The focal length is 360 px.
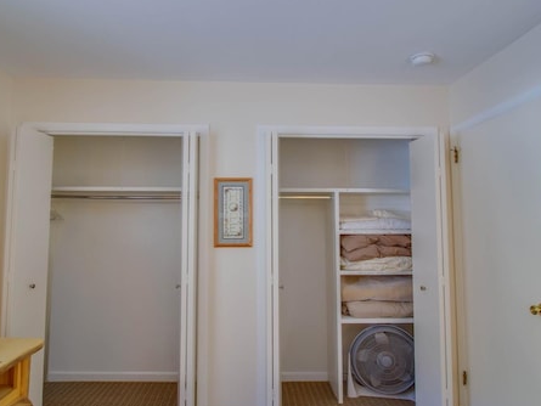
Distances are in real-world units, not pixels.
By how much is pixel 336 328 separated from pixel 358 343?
0.28 m

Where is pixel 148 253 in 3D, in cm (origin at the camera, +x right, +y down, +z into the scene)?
(-110, 45, 318)

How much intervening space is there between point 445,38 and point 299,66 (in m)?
0.83

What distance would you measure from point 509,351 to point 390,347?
3.30 ft

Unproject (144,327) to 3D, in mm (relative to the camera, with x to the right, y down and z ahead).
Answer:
(-1134, 1111, 3148)

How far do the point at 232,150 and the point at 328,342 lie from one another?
1.89 m

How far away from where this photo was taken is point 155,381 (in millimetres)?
3106

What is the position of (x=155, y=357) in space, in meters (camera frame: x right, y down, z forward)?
(-1.03, 1.37, 3.14)

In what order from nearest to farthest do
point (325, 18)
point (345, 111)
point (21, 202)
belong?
point (325, 18) < point (21, 202) < point (345, 111)

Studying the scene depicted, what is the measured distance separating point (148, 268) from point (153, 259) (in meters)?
0.09

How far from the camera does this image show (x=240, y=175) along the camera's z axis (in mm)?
2601

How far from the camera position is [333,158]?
3414 mm

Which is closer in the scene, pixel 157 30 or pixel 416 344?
pixel 157 30

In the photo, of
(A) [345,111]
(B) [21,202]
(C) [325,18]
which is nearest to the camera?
(C) [325,18]

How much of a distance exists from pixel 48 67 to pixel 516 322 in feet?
10.6

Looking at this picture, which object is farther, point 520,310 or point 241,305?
point 241,305

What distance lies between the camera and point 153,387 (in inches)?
118

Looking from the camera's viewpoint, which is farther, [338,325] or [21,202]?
[338,325]

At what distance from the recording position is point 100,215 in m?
3.14

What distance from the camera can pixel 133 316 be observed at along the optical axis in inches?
124

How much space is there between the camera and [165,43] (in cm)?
204

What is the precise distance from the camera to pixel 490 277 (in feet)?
7.70

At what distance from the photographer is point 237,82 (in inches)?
104
